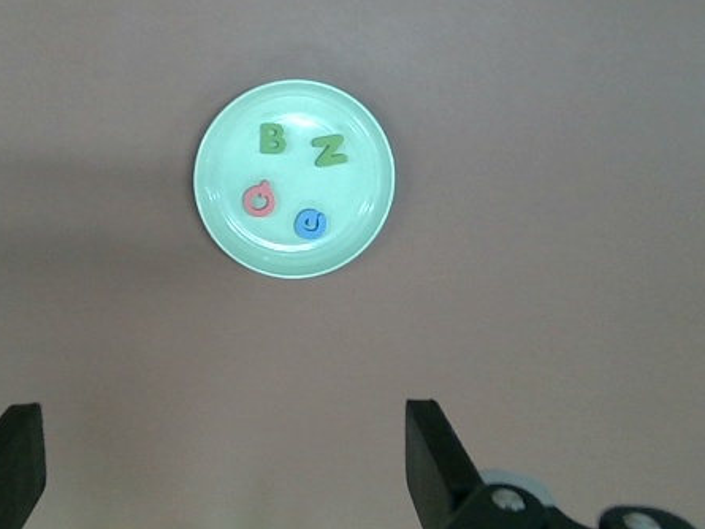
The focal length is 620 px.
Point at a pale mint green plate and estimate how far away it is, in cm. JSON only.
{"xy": [295, 167], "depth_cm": 62.5}
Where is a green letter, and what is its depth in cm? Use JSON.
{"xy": [333, 140], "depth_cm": 62.1}
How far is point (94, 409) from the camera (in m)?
0.66
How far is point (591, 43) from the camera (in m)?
0.62
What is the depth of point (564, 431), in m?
0.69
